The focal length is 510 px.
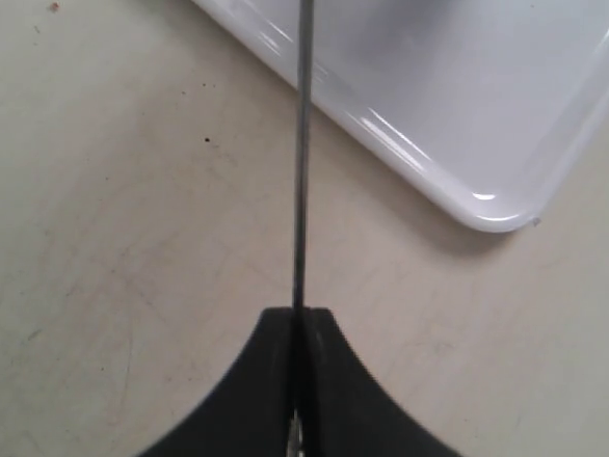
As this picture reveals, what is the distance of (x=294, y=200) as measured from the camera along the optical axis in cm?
22.0

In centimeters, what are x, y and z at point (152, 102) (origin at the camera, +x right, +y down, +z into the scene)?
(-6.4, -5.3, 21.2)

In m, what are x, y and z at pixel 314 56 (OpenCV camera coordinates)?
(0.004, -0.077, 0.226)

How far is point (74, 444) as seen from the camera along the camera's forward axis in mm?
196

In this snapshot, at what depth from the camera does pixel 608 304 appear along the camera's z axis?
0.809 ft

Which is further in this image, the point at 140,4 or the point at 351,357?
the point at 140,4

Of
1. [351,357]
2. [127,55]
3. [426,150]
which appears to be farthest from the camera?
[426,150]

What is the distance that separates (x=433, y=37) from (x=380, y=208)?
8.5cm

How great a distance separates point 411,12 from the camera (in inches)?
9.37

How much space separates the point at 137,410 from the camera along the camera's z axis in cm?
20.1

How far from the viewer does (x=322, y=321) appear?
0.356 feet

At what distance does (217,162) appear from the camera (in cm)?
21.5

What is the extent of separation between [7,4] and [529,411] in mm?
280

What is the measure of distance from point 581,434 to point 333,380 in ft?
0.67

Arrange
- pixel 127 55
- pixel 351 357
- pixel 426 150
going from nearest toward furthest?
pixel 351 357 → pixel 127 55 → pixel 426 150

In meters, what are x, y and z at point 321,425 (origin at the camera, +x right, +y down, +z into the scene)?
(0.002, 0.028, 0.073)

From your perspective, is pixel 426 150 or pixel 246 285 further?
pixel 426 150

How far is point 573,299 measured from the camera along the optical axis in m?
0.24

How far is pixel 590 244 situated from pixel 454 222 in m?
0.07

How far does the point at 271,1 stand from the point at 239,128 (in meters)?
0.06

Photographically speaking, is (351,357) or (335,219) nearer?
(351,357)

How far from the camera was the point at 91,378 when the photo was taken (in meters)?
0.20

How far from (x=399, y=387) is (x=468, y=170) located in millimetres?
102
